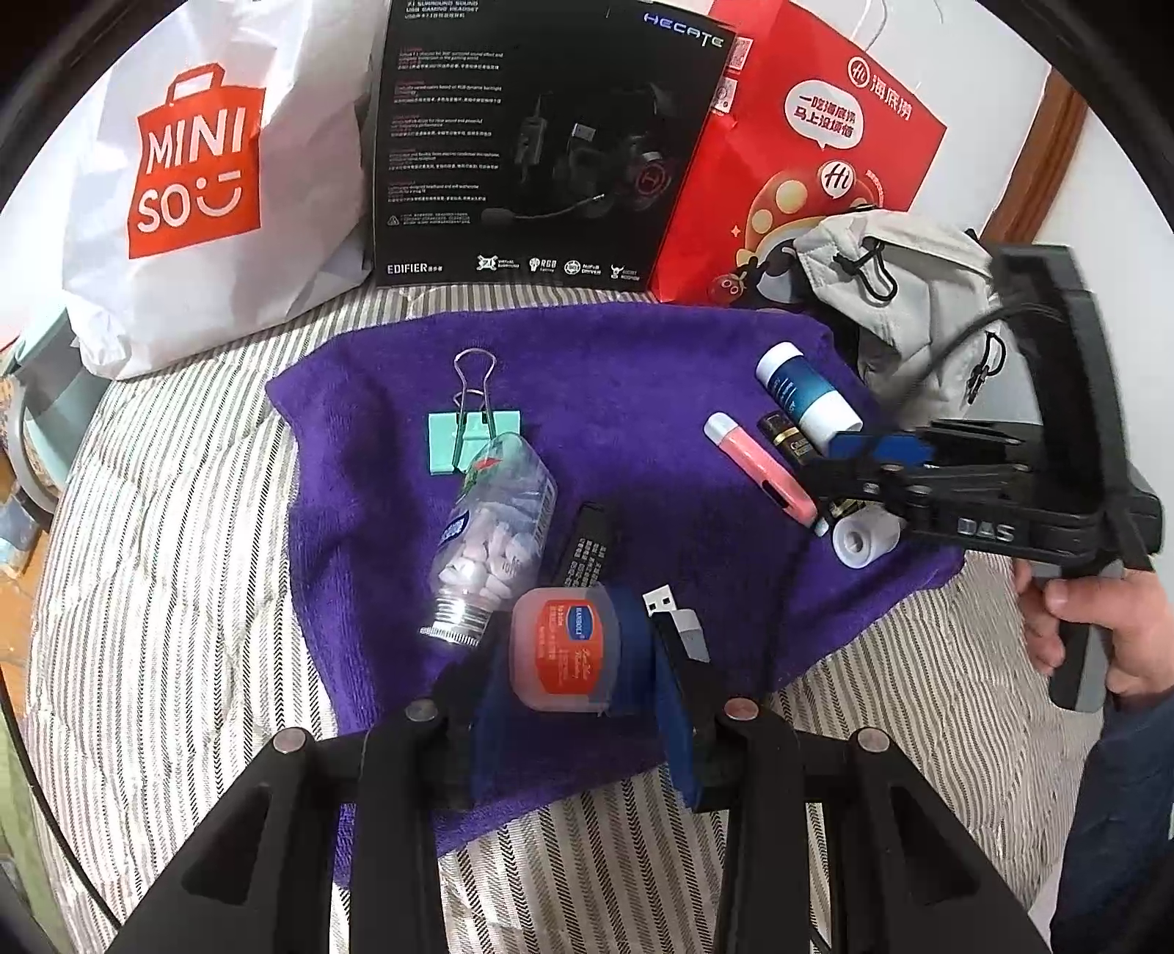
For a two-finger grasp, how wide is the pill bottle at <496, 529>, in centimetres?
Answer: 3.7 cm wide.
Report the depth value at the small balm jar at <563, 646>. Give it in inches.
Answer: Its depth is about 4.2 in.
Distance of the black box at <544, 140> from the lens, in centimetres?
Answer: 21.0 cm from the camera.
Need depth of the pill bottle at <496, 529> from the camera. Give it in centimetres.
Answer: 15.1 cm or so.
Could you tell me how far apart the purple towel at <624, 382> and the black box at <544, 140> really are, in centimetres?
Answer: roughly 16.8 cm
